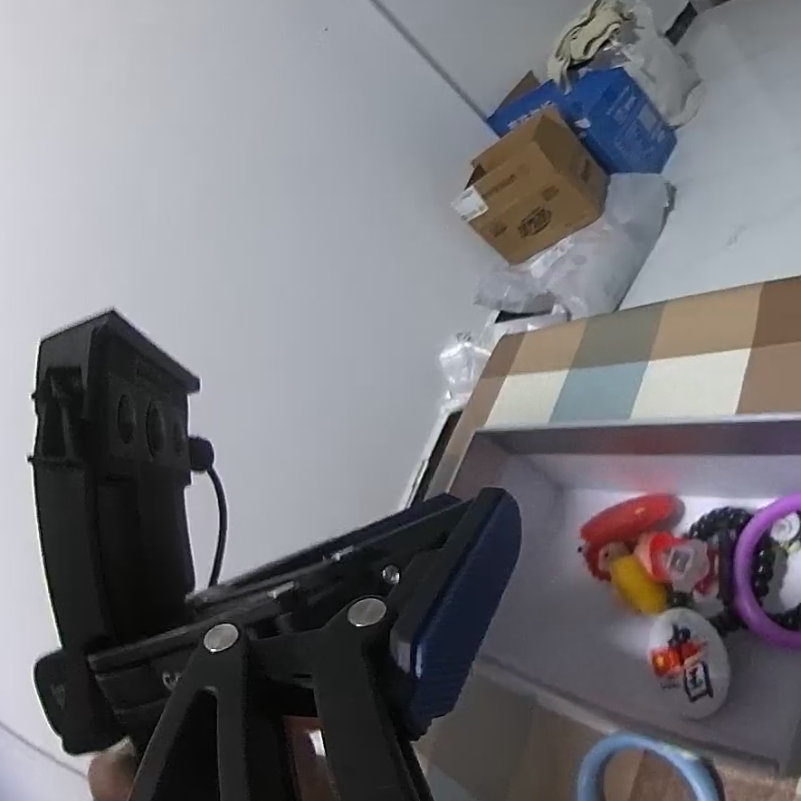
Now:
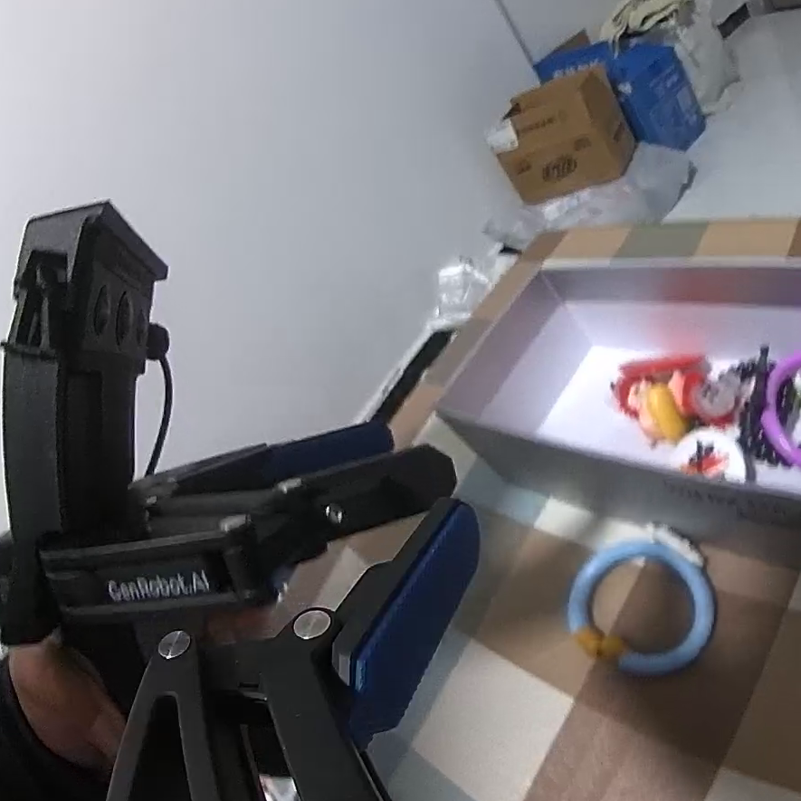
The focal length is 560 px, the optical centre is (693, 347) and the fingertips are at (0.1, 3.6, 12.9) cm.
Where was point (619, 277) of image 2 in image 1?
[561, 435]
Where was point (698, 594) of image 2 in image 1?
[699, 788]
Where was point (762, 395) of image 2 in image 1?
[731, 572]
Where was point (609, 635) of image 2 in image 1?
out of view
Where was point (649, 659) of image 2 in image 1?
out of view
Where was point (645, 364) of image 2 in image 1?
[607, 530]
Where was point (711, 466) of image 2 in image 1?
[691, 654]
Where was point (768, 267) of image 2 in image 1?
[714, 421]
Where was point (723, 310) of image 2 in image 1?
[681, 459]
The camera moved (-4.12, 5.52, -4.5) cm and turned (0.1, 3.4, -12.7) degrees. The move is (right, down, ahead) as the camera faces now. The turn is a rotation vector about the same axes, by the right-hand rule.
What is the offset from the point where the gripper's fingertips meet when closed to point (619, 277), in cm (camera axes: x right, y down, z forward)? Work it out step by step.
Same point in image 1: (561, 435)
Lens distortion: small
With the camera's turn undone = (561, 435) rotated by (-0.1, -3.4, 12.7) degrees = (509, 402)
Parallax in y = 402 − 277 = 125 px
Pixels from centre = 402 − 347 = 55 px
Depth = (focal length × move down − pixels from centre × move ahead) ÷ parallax = (560 × 5.52 − 55 × (-4.5)) ÷ 125 = (3091.2 − (-247.5)) ÷ 125 = 3338.7 ÷ 125 = 26.7 cm
Right of the camera = (x − centre x) × depth ÷ focal length = (619 − 693) × 26.7 ÷ 560 = -3.5 cm
Down from the camera = (y − centre y) × depth ÷ focal length = (277 − 347) × 26.7 ÷ 560 = -3.3 cm
From the fingertips = (right, down, depth) − fingertips = (-3.5, -3.3, 26.7) − (0.1, 3.6, 12.9) = (-3.6, -6.9, 13.8) cm
Between the fingers? no
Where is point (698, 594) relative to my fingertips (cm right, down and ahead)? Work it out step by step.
Same point in image 1: (699, 788)
Lens distortion: too large to triangulate
Depth by eye ≈ 19.0 cm
Right of the camera ≈ 0.2 cm
Down from the camera ≈ 9.0 cm
From the fingertips = (right, down, depth) − fingertips = (0.2, 9.0, 19.0) − (0.1, 3.6, 12.9) = (0.1, 5.4, 6.1) cm
Between the fingers? no
